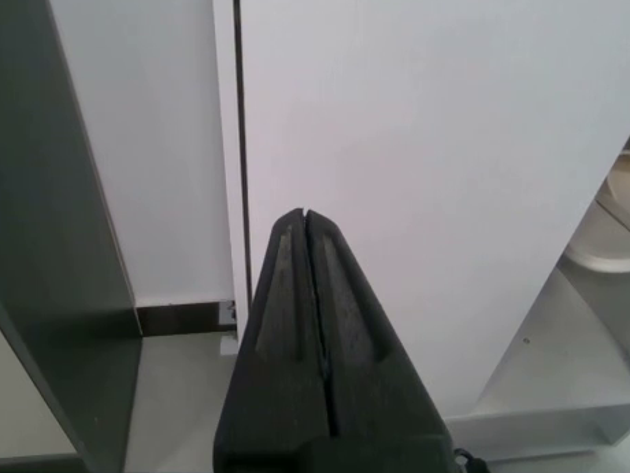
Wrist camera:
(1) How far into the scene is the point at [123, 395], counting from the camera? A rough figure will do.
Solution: roughly 24 inches
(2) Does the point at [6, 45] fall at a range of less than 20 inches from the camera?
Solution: yes
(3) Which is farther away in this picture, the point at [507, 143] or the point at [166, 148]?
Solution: the point at [166, 148]
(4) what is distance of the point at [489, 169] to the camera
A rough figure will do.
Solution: roughly 11 inches
